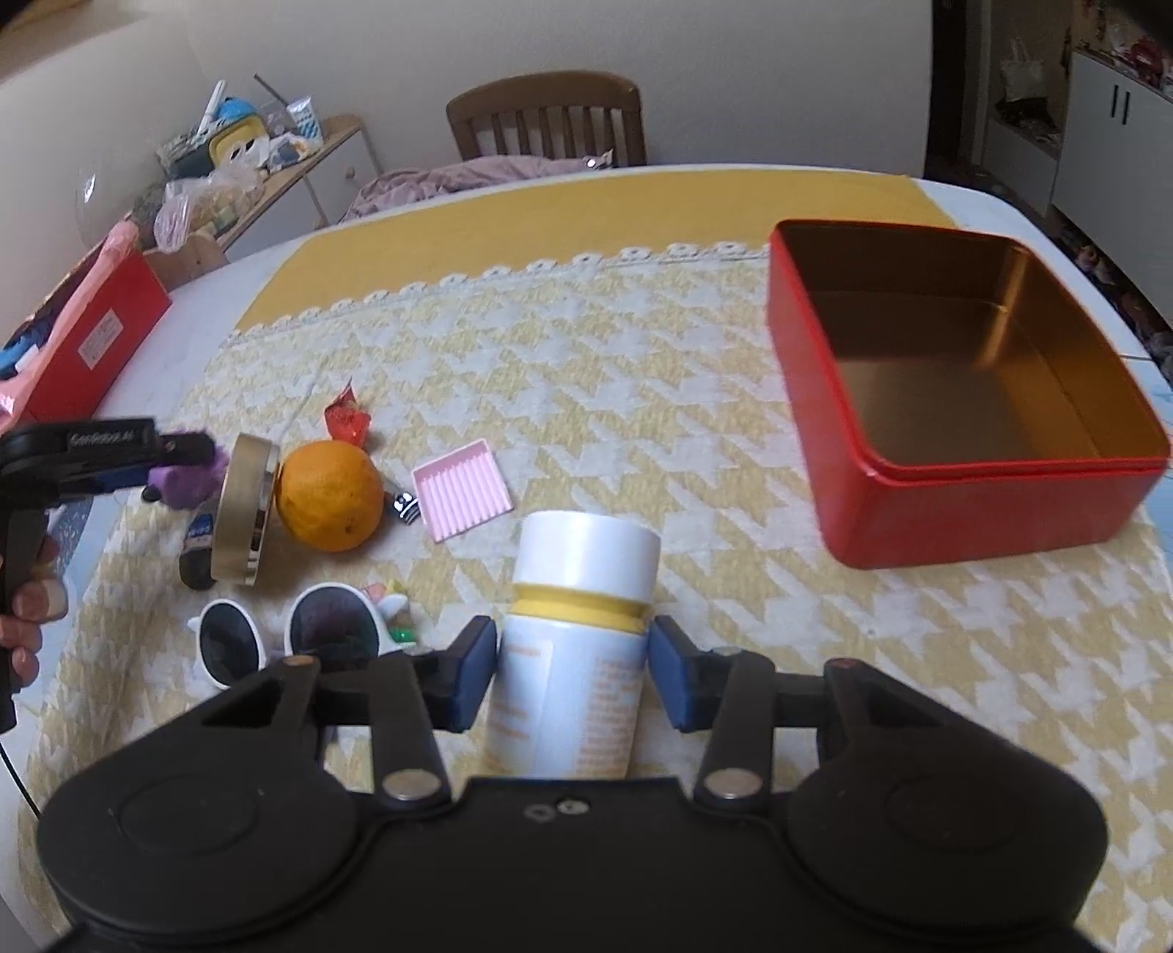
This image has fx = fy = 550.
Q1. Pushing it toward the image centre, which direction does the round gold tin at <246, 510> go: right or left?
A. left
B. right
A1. B. right

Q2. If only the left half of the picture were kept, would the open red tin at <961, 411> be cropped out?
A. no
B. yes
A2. B. yes

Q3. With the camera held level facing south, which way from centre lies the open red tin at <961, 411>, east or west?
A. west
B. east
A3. A. west

